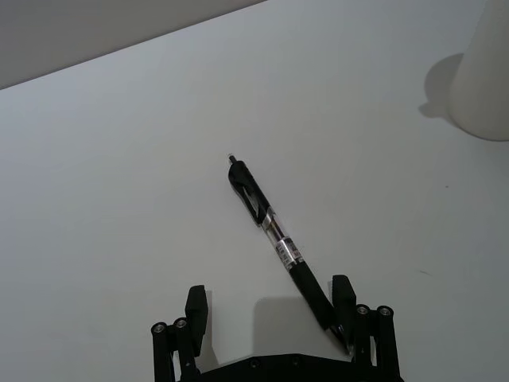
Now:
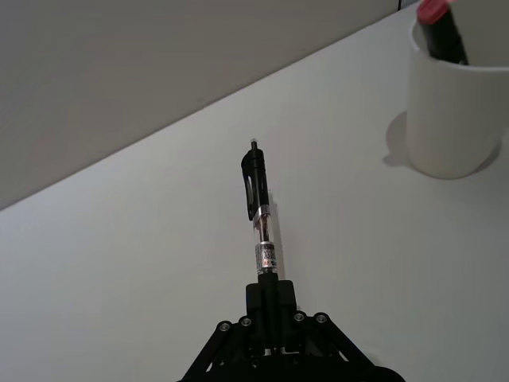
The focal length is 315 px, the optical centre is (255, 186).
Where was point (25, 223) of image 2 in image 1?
[10, 168]
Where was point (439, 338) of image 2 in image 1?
[448, 331]
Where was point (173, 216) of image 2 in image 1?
[179, 179]
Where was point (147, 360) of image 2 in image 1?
[141, 327]
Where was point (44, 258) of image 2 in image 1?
[31, 208]
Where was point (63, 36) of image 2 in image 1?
out of view
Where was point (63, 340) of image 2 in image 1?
[48, 297]
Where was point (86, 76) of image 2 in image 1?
[90, 16]
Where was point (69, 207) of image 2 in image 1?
[62, 156]
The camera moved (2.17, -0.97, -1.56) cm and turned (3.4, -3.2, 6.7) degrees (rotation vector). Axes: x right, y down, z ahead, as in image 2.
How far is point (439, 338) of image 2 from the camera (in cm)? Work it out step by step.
Match in image 1: (448, 331)
Lens distortion: small
With the camera's turn undone = (448, 331) rotated by (-3.4, 3.2, -6.7) degrees = (497, 334)
Parallax in x = 497 - 439 = 58 px
Pixels from centre = 497 - 255 = 242 px
Depth = (focal length * move right - pixels from centre * move ahead) / parallax = (315 * 2.17 - 242 * (-1.56)) / 58 = (683.55 - (-377.52)) / 58 = 1061.07 / 58 = 18.3 cm
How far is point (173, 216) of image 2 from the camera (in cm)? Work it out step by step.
Match in image 1: (179, 179)
Lens distortion: small
With the camera's turn undone = (179, 179) rotated by (-3.4, 3.2, -6.7) degrees = (198, 205)
Parallax in x = 198 - 173 = 25 px
Pixels from centre = 198 - 255 = -57 px
Depth = (focal length * move right - pixels from centre * move ahead) / parallax = (315 * 2.17 - (-57) * (-1.56)) / 25 = (683.55 - 88.92) / 25 = 594.63 / 25 = 23.8 cm
